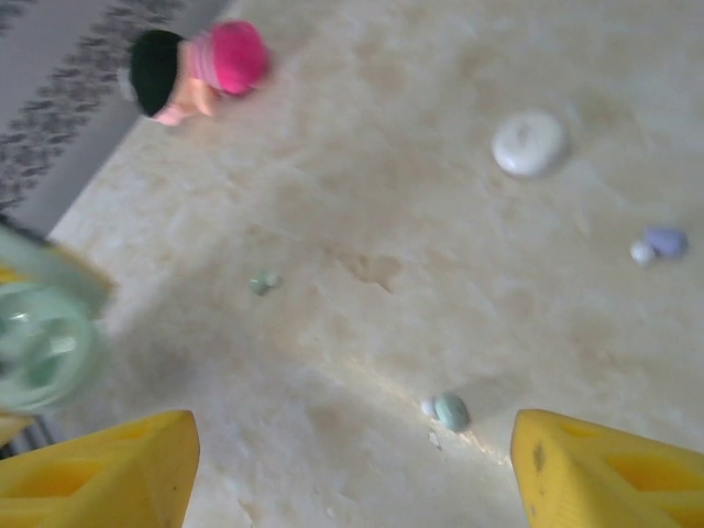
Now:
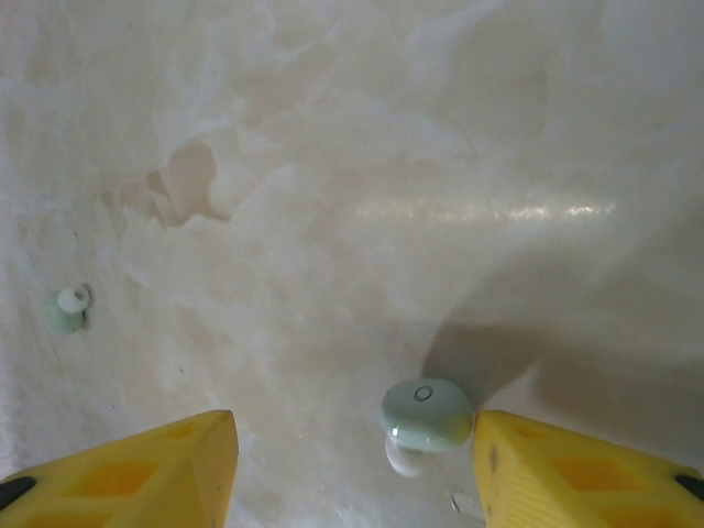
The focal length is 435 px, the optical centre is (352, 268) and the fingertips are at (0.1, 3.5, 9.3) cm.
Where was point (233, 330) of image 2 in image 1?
[363, 334]
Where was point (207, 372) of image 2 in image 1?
[332, 346]
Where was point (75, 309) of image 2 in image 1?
[271, 284]
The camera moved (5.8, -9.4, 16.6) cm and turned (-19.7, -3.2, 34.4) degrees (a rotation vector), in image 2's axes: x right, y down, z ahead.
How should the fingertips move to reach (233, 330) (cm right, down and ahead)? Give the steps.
Match in image 1: (363, 334)
Lens distortion: small
With the camera's turn undone = (363, 334) rotated by (19.7, 3.2, -34.4) degrees = (378, 166)
Parallax in y = 166 - 330 = -164 px
Pixels from centre = 166 - 268 = -102 px
Depth = (focal length × move down - pixels from centre × move ahead) / parallax = (435 × (-9.4) - (-102) × 16.6) / (-164) = (-4089 - (-1693.2)) / (-164) = -2395.8 / (-164) = 14.6 cm
Right of the camera = (x - centre x) × depth / focal length = (233 - 352) × 14.6 / 435 = -4.0 cm
Down from the camera = (y - centre y) × depth / focal length = (330 - 268) × 14.6 / 435 = 2.1 cm
Offset = (right, down, depth) - fingertips = (-4.0, 2.1, 14.6) - (0.1, 3.5, 9.3) = (-4.1, -1.4, 5.3) cm
Between the fingers? no
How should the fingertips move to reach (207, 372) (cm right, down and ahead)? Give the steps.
Match in image 1: (332, 346)
Lens distortion: small
With the camera's turn undone = (332, 346) rotated by (19.7, 3.2, -34.4) degrees = (359, 194)
Parallax in y = 194 - 372 = -178 px
Pixels from centre = 194 - 268 = -74 px
Depth = (focal length × move down - pixels from centre × move ahead) / parallax = (435 × (-9.4) - (-74) × 16.6) / (-178) = (-4089 - (-1228.4)) / (-178) = -2860.6 / (-178) = 16.1 cm
Right of the camera = (x - centre x) × depth / focal length = (207 - 352) × 16.1 / 435 = -5.4 cm
Down from the camera = (y - centre y) × depth / focal length = (372 - 268) × 16.1 / 435 = 3.8 cm
Offset = (right, down, depth) - fingertips = (-5.4, 3.8, 16.1) - (0.1, 3.5, 9.3) = (-5.5, 0.3, 6.8) cm
Between the fingers? no
